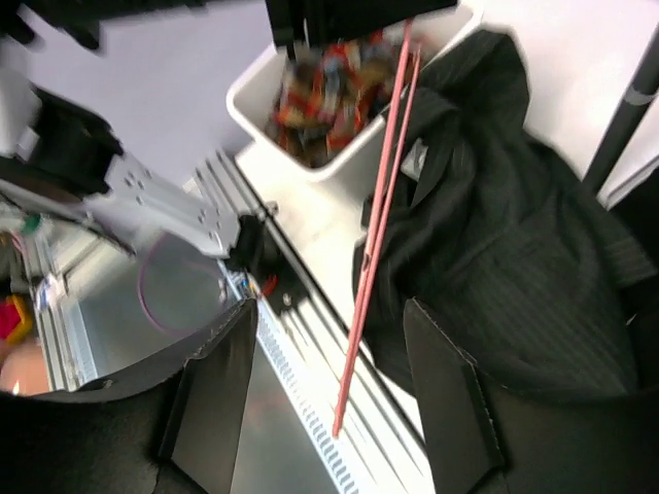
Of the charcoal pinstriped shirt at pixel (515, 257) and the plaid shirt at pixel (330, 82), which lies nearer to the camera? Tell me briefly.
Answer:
That would be the charcoal pinstriped shirt.
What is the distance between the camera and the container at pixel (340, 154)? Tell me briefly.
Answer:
57.6 cm or so.
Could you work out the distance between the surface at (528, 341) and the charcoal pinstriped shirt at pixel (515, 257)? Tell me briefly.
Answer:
About 10.3 cm apart.
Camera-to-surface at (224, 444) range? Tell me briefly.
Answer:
10.4 cm, roughly.
